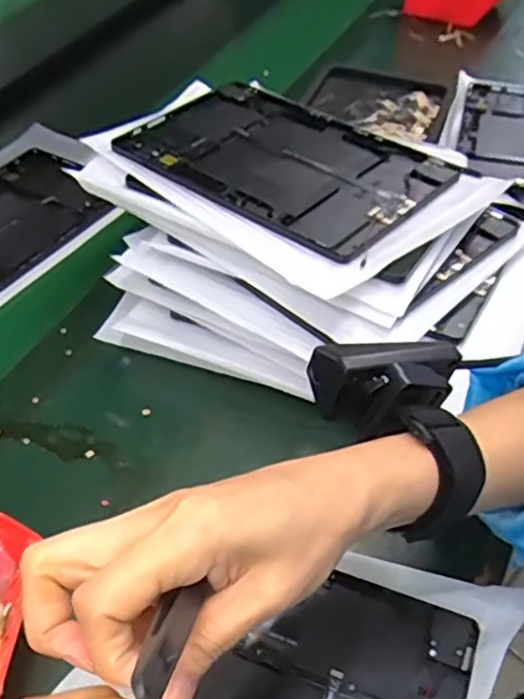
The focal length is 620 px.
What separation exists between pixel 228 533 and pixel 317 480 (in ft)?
0.155

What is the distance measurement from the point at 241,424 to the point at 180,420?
0.046 m

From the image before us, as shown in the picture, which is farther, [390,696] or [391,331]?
[391,331]

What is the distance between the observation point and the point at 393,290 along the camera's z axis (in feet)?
1.475

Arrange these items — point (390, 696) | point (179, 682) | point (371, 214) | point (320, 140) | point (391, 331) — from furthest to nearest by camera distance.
1. point (320, 140)
2. point (371, 214)
3. point (391, 331)
4. point (390, 696)
5. point (179, 682)

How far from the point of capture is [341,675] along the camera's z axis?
320 mm

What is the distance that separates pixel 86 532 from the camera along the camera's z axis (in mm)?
210

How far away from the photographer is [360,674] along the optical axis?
1.057 ft

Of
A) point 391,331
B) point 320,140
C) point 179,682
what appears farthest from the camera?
point 320,140

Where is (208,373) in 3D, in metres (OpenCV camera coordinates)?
(-0.043, 0.022, 0.493)

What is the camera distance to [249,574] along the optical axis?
0.208 m

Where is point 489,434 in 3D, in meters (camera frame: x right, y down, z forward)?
(0.108, 0.043, 0.308)

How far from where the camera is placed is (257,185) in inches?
19.82

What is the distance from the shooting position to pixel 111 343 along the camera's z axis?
1.664 ft

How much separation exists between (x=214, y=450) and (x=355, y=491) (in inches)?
8.84

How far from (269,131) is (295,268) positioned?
17.2cm

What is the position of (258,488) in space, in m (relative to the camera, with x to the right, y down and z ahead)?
(-0.002, 0.050, 0.217)

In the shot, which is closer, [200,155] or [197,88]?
[200,155]

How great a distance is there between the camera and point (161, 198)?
19.61 inches

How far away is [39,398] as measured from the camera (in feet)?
1.543

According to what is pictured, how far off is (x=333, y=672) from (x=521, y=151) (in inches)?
22.73

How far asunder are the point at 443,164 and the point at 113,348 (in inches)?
11.67

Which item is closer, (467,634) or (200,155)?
(467,634)
